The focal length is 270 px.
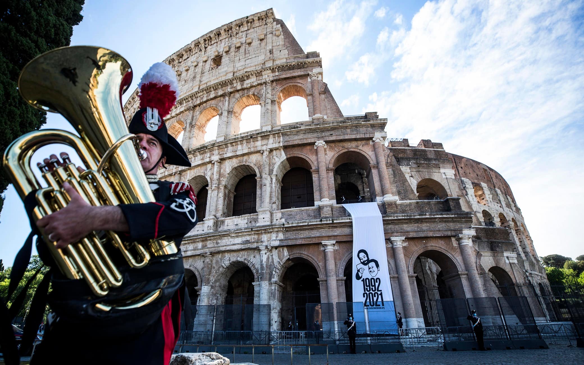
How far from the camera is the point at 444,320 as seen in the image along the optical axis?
387 inches

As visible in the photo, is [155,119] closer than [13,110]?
Yes

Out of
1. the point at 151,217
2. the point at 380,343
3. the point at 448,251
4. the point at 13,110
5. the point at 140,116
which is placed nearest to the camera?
the point at 151,217

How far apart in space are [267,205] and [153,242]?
1056 cm

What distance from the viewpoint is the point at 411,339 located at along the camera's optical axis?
28.9 ft

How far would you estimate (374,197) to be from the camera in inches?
471

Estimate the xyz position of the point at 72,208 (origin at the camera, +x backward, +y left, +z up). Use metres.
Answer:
(-1.12, 0.91, -0.11)

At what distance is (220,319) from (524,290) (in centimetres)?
1381

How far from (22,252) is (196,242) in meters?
11.4

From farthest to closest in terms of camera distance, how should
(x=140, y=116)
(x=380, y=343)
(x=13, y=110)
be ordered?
(x=380, y=343), (x=13, y=110), (x=140, y=116)

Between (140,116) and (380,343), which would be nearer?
(140,116)

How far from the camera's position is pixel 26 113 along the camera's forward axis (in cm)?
604

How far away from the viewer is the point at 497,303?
9352 millimetres

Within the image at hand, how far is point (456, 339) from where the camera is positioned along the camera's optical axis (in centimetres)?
925

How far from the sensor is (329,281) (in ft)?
33.2

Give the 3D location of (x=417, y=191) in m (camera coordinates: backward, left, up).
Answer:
(-16.97, -7.94, -0.56)

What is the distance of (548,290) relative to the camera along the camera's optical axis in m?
16.7

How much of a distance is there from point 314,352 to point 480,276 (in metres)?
7.49

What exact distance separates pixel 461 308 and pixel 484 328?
80 cm

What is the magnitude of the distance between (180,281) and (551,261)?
6663 cm

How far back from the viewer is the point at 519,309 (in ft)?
32.4

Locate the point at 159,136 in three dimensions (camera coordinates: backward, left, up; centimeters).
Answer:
(-189, 93, 32)

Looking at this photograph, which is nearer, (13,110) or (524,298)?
(13,110)
